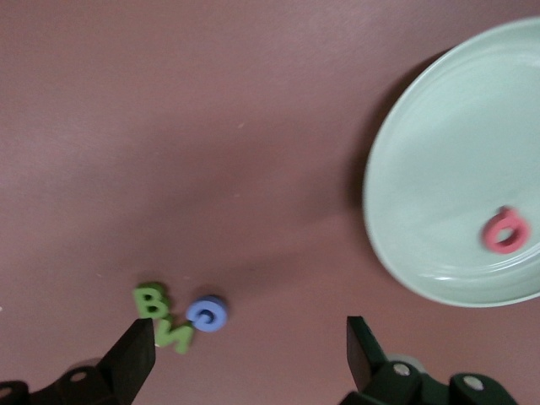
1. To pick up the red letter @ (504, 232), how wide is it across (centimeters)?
3.3 cm
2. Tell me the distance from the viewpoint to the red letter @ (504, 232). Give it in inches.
9.9 in
